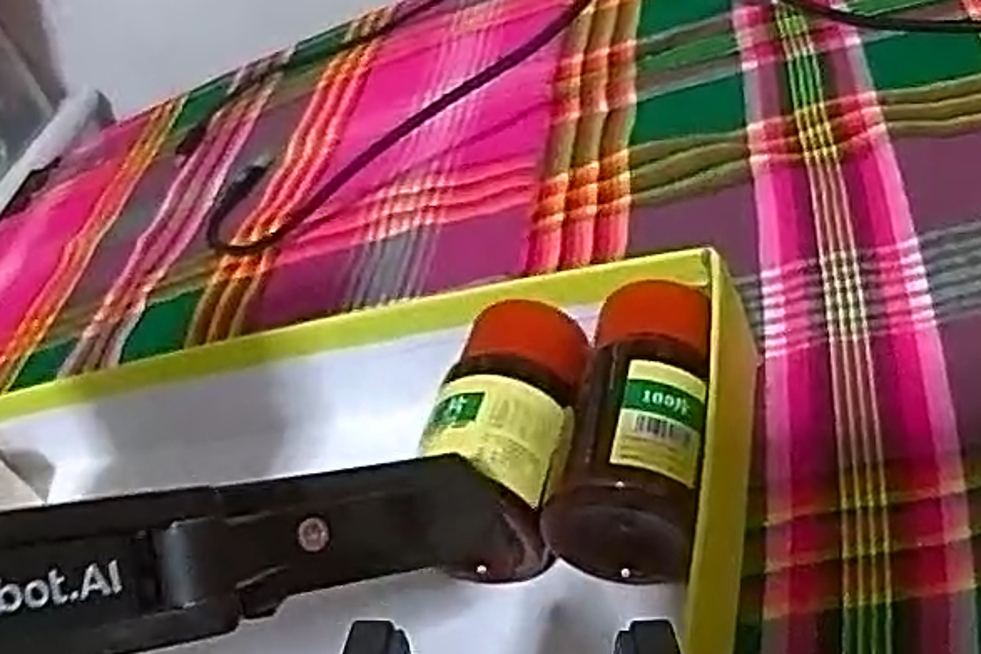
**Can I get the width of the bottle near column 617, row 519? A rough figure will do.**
1 inch

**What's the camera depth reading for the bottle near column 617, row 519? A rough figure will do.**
7 inches

